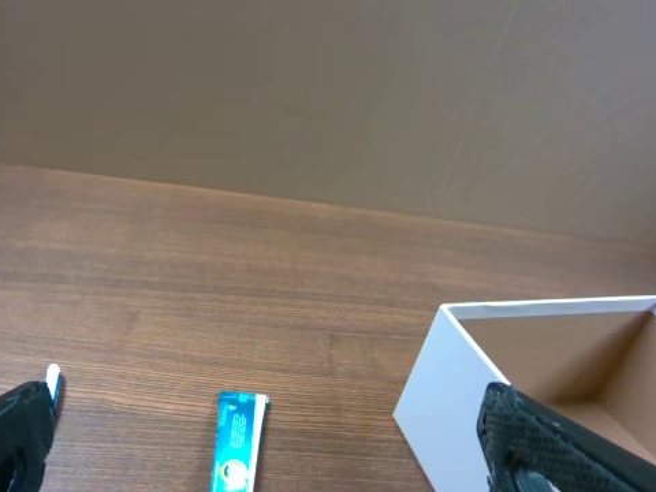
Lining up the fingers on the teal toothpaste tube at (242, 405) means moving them 17 mm left and 151 mm down.
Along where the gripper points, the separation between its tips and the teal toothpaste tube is 147 mm.
